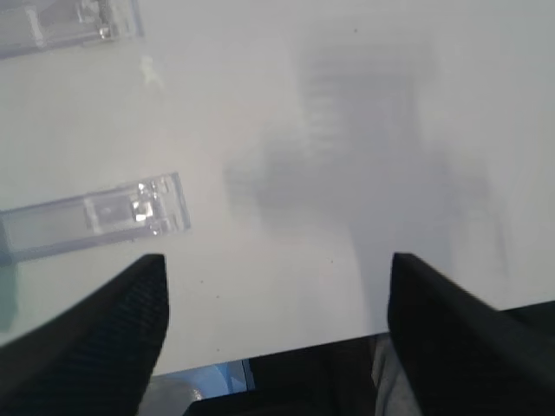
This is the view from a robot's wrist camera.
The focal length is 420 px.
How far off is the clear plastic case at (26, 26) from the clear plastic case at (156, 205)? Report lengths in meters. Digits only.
0.129

